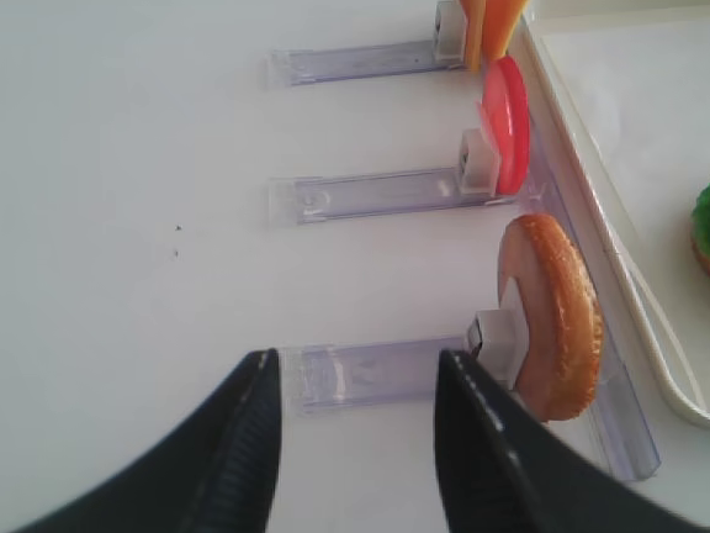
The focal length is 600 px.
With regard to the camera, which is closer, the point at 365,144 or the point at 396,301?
the point at 396,301

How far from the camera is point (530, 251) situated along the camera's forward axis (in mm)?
267

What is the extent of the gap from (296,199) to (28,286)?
0.569ft

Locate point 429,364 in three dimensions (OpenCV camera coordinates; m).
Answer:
(0.041, 0.053, 0.333)

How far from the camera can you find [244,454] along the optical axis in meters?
0.088

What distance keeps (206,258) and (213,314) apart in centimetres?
4.1

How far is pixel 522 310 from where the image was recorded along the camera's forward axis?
284mm

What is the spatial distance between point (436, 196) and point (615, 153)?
0.127 meters

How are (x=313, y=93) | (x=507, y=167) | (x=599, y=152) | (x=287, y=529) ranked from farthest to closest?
(x=313, y=93)
(x=599, y=152)
(x=507, y=167)
(x=287, y=529)

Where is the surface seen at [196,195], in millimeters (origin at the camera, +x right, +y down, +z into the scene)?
(-108, -48, 410)

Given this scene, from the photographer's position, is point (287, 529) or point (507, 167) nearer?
point (287, 529)

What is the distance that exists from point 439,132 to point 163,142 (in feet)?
0.662

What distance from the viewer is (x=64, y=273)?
379mm

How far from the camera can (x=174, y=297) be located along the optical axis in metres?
0.365

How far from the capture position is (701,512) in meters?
0.290

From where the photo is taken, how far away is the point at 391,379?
1.083 ft

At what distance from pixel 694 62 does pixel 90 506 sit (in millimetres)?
507

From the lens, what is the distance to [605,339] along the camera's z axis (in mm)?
338

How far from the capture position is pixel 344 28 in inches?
19.60

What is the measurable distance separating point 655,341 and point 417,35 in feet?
0.983

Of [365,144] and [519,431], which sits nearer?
[519,431]

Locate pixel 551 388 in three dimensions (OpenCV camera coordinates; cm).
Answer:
(8.2, 5.0, 25.6)

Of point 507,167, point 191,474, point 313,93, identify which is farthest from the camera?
point 313,93
